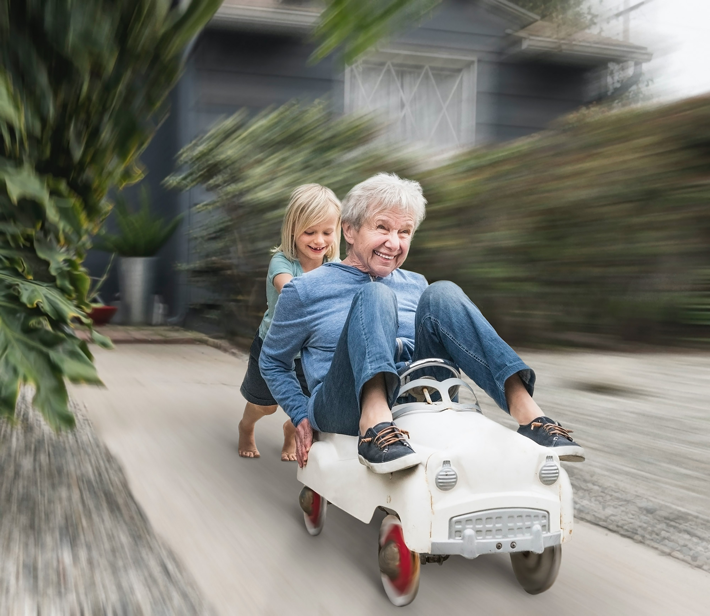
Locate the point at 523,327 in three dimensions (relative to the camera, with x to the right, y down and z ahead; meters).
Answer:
(0.85, 0.10, 3.62)

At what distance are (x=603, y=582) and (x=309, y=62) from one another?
5.58 feet

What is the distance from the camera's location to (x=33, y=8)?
7.57 feet

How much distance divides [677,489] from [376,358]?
136cm

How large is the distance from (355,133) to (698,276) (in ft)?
10.8

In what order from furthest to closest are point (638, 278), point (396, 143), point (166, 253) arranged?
1. point (166, 253)
2. point (396, 143)
3. point (638, 278)

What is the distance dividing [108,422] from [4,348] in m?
1.68

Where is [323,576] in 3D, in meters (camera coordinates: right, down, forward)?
(-0.09, 0.77, 2.07)

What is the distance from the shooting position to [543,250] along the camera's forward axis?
348 centimetres

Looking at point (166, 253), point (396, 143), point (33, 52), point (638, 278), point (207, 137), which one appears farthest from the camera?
point (166, 253)

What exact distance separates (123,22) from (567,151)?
7.05 feet

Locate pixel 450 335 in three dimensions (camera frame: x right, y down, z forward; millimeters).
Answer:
(275, 79, 2068)

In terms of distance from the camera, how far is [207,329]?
8.06m

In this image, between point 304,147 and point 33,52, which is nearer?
point 33,52

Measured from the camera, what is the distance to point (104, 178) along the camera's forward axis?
3.01m

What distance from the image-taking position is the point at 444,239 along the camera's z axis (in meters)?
4.21

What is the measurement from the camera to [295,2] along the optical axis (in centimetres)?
107

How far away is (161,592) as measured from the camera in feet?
6.19

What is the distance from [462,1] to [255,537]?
7.29m

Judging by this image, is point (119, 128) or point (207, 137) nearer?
point (119, 128)

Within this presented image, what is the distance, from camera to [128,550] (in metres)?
2.16

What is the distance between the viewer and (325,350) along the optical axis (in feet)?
7.90

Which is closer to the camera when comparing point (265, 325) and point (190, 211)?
point (265, 325)
